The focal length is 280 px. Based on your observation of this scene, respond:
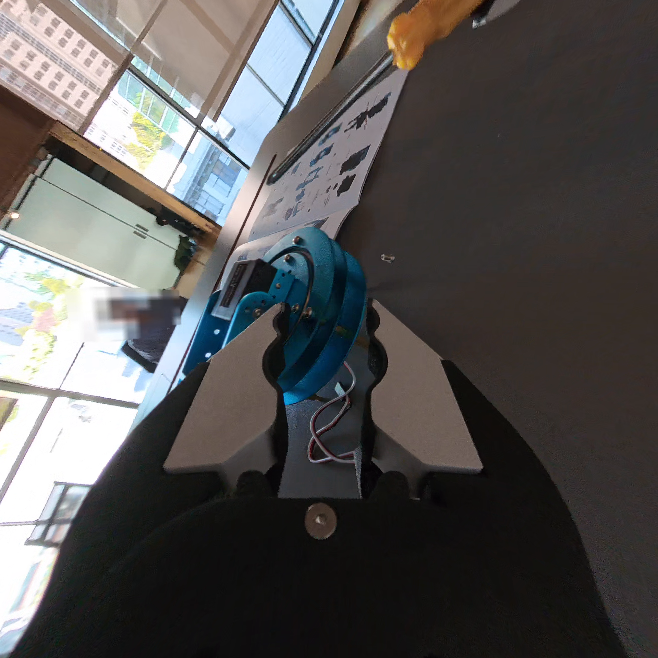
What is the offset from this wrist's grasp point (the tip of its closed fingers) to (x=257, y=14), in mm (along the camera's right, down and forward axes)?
(-911, -4022, 3387)

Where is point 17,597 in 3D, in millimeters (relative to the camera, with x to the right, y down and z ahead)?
(-2970, 2565, 2633)

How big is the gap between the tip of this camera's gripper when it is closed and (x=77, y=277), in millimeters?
3657

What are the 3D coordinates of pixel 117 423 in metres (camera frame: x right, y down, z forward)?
(-2.331, 1.034, 3.036)

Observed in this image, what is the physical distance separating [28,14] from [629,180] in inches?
173.17

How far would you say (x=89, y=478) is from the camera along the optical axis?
9.576 feet

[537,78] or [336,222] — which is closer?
[537,78]

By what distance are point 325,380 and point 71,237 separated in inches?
145.66

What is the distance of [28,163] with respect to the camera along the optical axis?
7.265 ft

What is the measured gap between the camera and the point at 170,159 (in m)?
3.218

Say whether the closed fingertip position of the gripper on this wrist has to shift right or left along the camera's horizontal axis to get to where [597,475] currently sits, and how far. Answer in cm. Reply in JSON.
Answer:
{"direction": "right", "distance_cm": 10.3}

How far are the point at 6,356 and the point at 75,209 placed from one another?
149.6 centimetres

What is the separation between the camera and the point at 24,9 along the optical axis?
7.709ft

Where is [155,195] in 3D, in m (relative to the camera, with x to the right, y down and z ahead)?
(-1.834, -1.414, 2.918)

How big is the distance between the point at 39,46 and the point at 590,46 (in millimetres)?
4210

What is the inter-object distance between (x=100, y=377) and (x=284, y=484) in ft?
11.912

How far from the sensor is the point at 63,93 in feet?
8.382

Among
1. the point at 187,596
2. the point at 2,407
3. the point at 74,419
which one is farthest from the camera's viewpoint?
the point at 74,419

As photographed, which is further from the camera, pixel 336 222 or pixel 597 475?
pixel 336 222

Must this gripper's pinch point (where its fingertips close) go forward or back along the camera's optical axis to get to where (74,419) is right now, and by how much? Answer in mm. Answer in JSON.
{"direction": "forward", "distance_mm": 2650}

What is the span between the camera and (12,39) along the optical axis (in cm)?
232.4

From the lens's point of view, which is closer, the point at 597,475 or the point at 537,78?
the point at 597,475

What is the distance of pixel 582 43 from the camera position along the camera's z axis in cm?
18.1

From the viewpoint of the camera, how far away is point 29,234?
2.516 meters

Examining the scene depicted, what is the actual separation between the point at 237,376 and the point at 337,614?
6.2cm

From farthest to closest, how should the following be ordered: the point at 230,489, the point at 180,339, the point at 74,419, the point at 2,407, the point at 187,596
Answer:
the point at 74,419 → the point at 2,407 → the point at 180,339 → the point at 230,489 → the point at 187,596

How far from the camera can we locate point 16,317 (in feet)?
8.245
